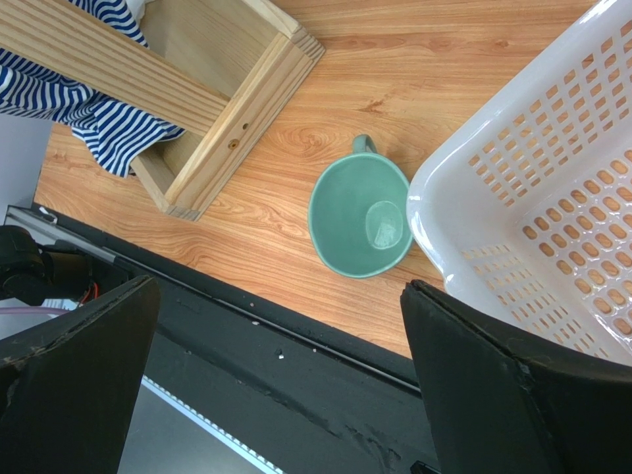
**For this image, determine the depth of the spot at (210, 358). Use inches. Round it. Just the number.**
18

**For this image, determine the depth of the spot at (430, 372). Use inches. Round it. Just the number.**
5

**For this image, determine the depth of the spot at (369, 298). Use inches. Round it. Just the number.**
15

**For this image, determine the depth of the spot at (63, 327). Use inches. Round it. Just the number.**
4

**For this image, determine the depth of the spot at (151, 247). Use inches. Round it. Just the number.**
21

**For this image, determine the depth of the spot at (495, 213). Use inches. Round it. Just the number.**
12

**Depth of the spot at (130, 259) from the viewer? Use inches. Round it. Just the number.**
22

